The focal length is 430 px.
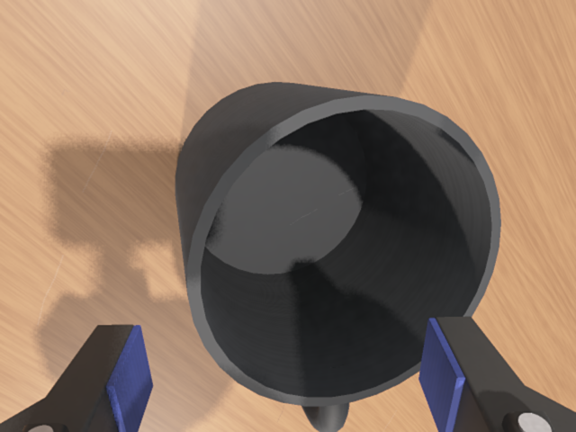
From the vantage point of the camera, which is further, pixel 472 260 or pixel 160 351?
pixel 160 351

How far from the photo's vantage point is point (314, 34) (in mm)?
166

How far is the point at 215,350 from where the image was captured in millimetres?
104

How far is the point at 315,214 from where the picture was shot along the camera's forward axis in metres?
0.187

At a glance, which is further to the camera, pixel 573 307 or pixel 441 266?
pixel 573 307

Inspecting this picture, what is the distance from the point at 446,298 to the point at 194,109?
112 millimetres

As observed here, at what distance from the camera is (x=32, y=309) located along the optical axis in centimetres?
17.0

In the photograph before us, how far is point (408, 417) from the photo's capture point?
9.91 inches

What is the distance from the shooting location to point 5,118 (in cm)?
14.7

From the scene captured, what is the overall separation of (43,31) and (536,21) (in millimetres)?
201

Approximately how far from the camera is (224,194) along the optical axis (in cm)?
9.2

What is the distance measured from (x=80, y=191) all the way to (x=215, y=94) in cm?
6.3

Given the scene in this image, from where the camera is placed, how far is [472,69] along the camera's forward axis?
19.0cm

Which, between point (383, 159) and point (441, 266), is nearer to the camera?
point (441, 266)

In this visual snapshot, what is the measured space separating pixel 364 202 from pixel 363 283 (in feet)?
0.133

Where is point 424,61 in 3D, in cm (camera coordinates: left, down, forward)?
(-5.8, -6.6, 18.2)

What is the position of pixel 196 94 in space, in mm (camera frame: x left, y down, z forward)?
(35, -46, 161)
